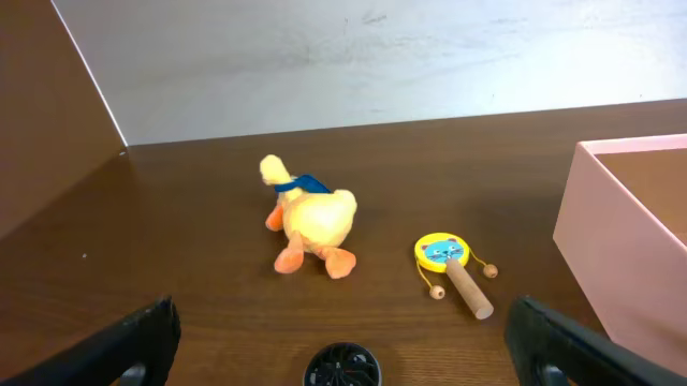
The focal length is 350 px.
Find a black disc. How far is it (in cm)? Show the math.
Position in the image: (342, 368)
Edge pixels: (308, 364), (379, 364)
Apparent span = 379 - 308 = 71 px
Physical span ≈ 4.8 cm
Distance = focal length * physical span / apparent span = 350 * 4.8 / 71 = 23.7 cm
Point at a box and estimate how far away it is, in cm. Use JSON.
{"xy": [612, 257], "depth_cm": 24.0}
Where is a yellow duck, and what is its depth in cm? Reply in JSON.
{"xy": [311, 219], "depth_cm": 33.4}
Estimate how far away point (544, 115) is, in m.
0.56
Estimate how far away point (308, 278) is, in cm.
33.9
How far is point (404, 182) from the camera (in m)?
0.46
